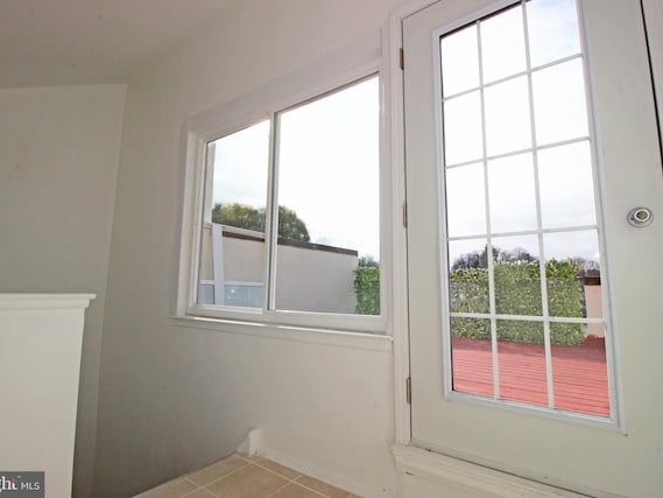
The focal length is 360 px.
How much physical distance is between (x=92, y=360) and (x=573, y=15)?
3.41 metres

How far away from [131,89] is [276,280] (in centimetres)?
230

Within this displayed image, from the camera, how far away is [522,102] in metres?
1.17

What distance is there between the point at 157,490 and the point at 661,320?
1.77 meters

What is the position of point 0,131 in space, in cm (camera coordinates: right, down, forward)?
(-232, -83, 253)

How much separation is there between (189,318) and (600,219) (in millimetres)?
2033

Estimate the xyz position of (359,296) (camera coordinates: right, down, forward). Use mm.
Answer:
(122, 206, 1532)

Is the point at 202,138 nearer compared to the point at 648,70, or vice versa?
the point at 648,70

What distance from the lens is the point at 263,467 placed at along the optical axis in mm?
1562

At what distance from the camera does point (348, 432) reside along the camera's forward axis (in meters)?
1.41

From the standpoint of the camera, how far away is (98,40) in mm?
2395

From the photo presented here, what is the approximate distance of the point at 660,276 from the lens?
907 mm

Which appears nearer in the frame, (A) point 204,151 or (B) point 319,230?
(B) point 319,230

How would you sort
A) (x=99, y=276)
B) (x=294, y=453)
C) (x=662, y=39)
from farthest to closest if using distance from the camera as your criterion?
(x=99, y=276)
(x=294, y=453)
(x=662, y=39)

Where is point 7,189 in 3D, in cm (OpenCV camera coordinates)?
(-227, -42, 253)

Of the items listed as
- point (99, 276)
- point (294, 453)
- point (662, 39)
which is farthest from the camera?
point (99, 276)

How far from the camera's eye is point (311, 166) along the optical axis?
1817 mm

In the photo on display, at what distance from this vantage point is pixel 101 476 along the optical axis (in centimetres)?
257

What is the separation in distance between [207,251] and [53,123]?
1683 mm

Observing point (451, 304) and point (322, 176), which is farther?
point (322, 176)

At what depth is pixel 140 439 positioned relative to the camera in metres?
2.33

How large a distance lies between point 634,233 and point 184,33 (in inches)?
109

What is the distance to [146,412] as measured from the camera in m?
2.31
